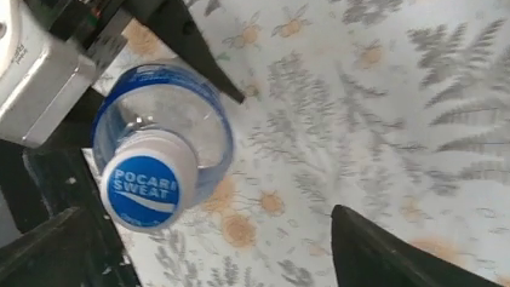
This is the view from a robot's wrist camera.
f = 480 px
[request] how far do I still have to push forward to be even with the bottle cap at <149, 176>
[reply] Still 1.2 cm.
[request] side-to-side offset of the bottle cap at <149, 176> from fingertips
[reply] Just about 1.9 cm to the left.
